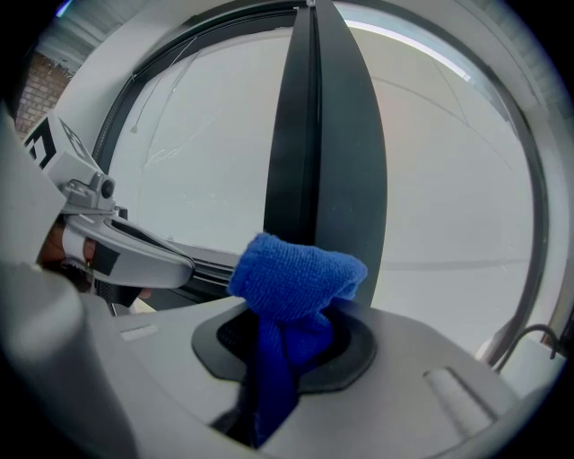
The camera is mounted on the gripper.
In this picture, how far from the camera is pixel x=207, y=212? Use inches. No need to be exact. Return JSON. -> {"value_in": 9}
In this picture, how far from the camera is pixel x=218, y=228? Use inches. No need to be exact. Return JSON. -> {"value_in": 9}
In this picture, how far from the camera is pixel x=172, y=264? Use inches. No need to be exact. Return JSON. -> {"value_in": 3}
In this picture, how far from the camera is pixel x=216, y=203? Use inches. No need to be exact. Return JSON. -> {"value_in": 9}
